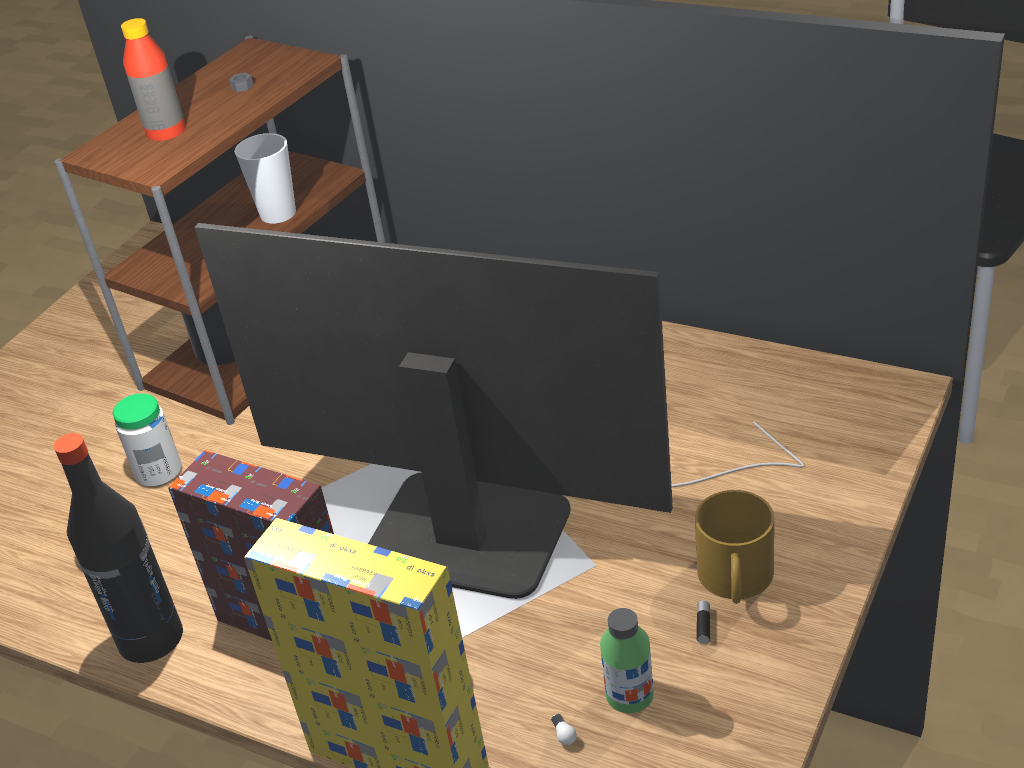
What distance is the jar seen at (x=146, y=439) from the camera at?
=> roughly 1.75 metres
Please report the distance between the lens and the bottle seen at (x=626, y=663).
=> roughly 1.39 metres
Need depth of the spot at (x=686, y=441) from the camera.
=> roughly 1.75 metres
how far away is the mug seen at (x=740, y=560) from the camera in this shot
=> roughly 1.50 metres
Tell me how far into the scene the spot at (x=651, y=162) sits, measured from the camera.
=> roughly 1.81 metres
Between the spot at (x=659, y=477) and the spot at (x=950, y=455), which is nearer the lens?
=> the spot at (x=659, y=477)
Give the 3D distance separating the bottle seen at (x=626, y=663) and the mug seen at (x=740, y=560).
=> roughly 0.20 metres
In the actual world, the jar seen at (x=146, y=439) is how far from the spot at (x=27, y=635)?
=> roughly 0.28 metres
